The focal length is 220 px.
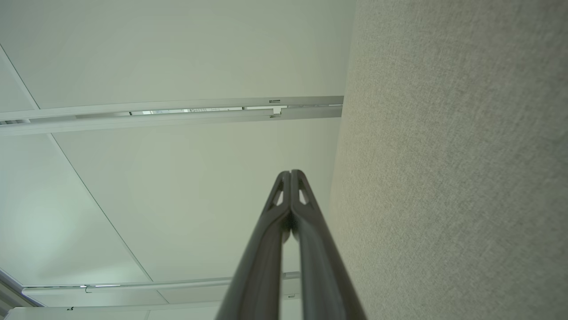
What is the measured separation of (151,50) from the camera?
597 millimetres

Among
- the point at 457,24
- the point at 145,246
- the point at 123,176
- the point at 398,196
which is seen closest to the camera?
the point at 457,24

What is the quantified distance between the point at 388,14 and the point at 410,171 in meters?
0.164

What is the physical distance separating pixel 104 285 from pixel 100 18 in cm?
128.8

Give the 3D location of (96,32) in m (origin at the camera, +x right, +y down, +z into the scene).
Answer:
(-0.505, -0.342, 0.562)

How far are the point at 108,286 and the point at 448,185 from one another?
5.204 feet

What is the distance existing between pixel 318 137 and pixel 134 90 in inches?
23.77

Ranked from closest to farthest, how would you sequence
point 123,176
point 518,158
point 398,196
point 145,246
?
1. point 518,158
2. point 398,196
3. point 123,176
4. point 145,246

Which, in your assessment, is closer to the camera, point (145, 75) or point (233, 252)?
point (145, 75)

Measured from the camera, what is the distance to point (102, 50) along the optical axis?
1.924 feet

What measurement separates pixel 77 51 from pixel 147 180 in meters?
0.451

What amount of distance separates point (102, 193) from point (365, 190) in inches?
38.48

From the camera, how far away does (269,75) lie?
663mm

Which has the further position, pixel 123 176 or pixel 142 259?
pixel 142 259

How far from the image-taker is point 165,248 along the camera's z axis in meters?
1.033

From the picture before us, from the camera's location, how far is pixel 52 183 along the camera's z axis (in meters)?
0.778

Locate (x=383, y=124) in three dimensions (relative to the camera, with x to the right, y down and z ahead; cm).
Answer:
(10.8, -3.8, 23.8)

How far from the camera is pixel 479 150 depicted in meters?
0.131

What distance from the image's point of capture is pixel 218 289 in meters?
1.217

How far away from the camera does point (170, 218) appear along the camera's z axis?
0.927 m

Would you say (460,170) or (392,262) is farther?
(392,262)

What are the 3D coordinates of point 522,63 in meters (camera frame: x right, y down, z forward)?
(0.119, -0.048, 0.104)

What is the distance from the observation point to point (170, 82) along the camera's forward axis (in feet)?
2.126
